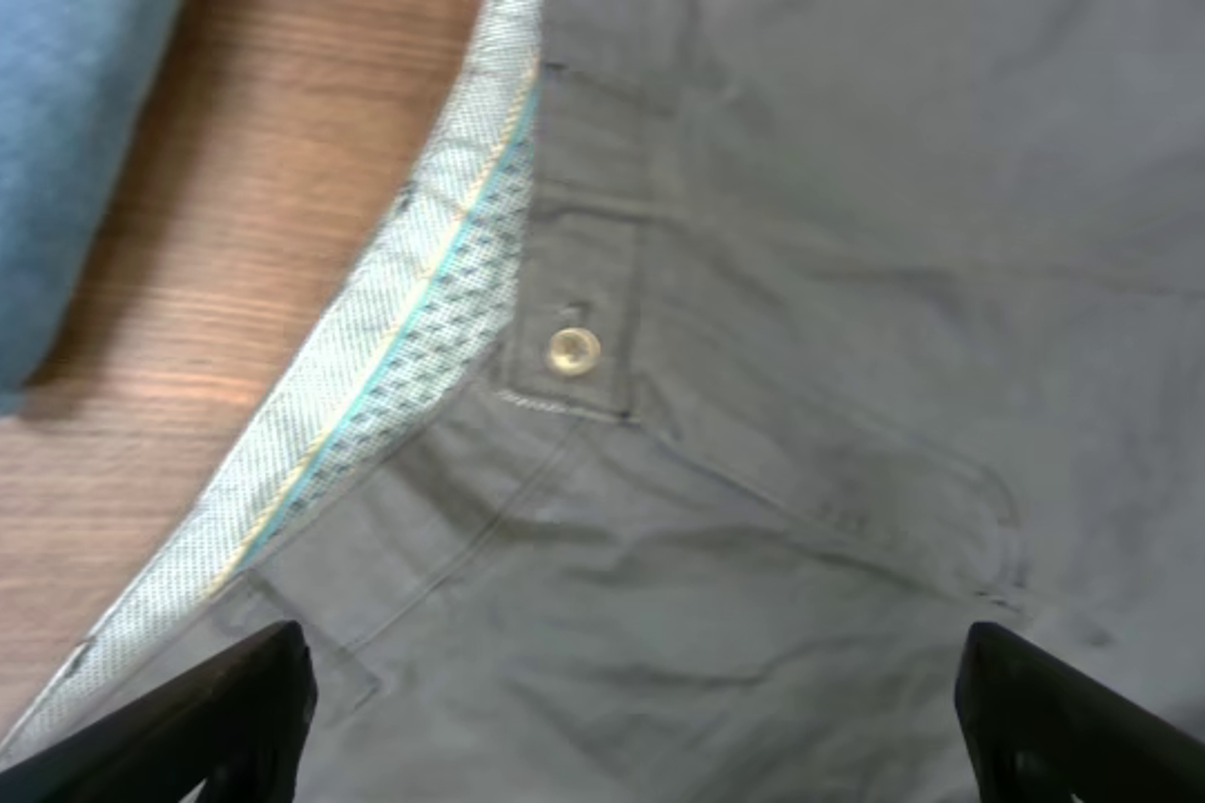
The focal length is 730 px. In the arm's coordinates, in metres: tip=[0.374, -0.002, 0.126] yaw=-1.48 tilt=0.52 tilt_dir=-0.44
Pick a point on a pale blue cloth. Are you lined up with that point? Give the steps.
Pale blue cloth: pixel (43, 65)
Spot straight below the gripper: (518, 503)
Error right in the picture ≈ -0.107 m
Error up in the picture ≈ 0.104 m
Picture right, in the arm's axes = (cos(yaw), sin(yaw)) = (cos(-1.48), sin(-1.48)) = (0.091, -0.996)
Picture up, in the arm's axes = (-sin(yaw), cos(yaw)) = (0.996, 0.091)
Move = error right * picture right + error up * picture up = -0.107 * (0.091, -0.996) + 0.104 * (0.996, 0.091) = (0.094, 0.116) m
Target = tip + move = (0.374, -0.002) + (0.094, 0.116) = (0.468, 0.114) m
Length of the move = sqrt(0.094^2 + 0.116^2) = 0.149 m
Lined up (within 0.02 m)? 0.149 >= 0.02, so no
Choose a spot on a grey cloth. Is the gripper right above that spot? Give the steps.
Grey cloth: pixel (940, 242)
Spot straight below the gripper: (518, 503)
Error right in the picture ≈ 0.152 m
Error up in the picture ≈ 0.091 m
Picture right, in the arm's axes = (cos(yaw), sin(yaw)) = (cos(-1.48), sin(-1.48)) = (0.091, -0.996)
Picture up, in the arm's axes = (-sin(yaw), cos(yaw)) = (0.996, 0.091)
Move = error right * picture right + error up * picture up = 0.152 * (0.091, -0.996) + 0.091 * (0.996, 0.091) = (0.104, -0.143) m
Target = tip + move = (0.374, -0.002) + (0.104, -0.143) = (0.478, -0.145) m
Length of the move = sqrt(0.104^2 + (-0.143)^2) = 0.177 m
Lined up (within 0.02 m)? 0.177 >= 0.02, so no
